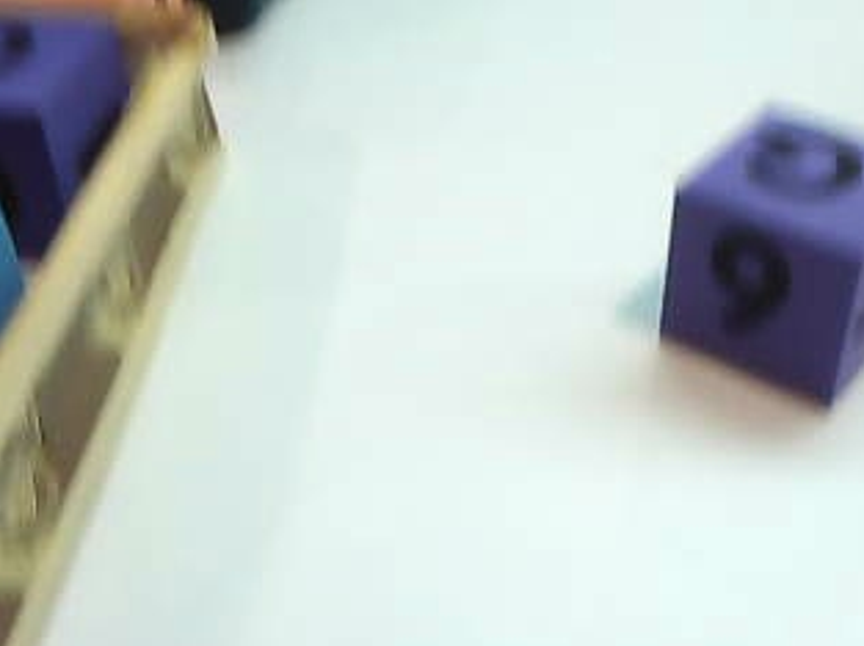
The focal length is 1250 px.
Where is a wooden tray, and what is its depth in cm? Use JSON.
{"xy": [23, 484], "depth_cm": 24.8}
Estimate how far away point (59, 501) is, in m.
0.26
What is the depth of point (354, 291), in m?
0.34
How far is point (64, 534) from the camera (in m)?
0.26
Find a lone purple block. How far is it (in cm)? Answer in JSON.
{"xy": [799, 255], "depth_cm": 28.8}
